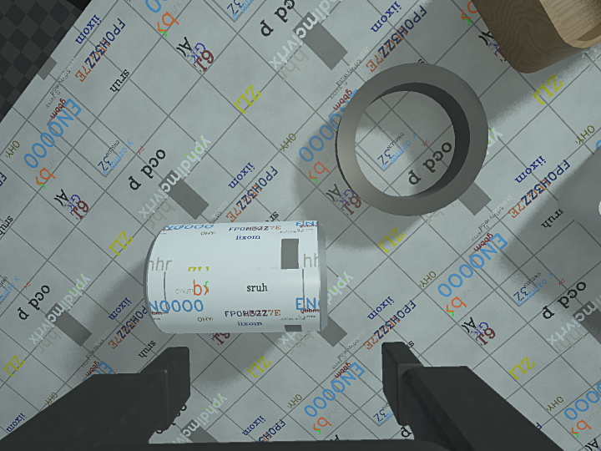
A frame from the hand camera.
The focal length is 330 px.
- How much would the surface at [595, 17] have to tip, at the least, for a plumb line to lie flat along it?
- 90 degrees
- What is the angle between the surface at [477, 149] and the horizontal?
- 0 degrees
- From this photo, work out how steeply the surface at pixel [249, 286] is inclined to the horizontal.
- 8 degrees
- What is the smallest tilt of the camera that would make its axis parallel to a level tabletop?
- 80 degrees
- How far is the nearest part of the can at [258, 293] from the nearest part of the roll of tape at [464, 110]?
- 3.2 centimetres
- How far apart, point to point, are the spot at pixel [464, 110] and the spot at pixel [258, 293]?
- 17.7 centimetres
